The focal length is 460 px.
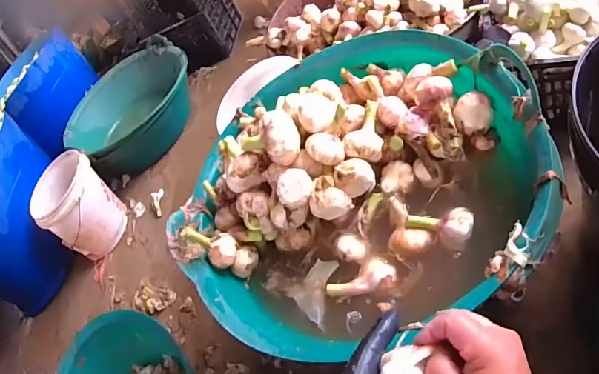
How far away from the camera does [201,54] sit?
5.522 feet

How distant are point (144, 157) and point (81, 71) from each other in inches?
24.95

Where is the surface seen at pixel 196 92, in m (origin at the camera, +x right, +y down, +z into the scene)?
(-0.406, -0.340, 1.681)

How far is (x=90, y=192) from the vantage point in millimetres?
1289

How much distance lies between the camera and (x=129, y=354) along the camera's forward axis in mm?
1035

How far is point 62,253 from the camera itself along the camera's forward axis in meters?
1.355

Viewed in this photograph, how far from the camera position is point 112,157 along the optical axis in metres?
1.466

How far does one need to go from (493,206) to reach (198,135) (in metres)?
1.146

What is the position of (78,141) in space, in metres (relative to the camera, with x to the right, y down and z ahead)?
(-0.859, -0.145, 1.584)

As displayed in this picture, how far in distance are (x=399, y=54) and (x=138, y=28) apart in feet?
4.468

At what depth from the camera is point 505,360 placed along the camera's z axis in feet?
0.908

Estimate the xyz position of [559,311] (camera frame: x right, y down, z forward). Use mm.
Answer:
(438, 231, 681)

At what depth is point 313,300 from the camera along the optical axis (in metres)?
0.624

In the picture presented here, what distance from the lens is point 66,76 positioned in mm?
1708

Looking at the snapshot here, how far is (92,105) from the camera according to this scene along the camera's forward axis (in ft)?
5.490
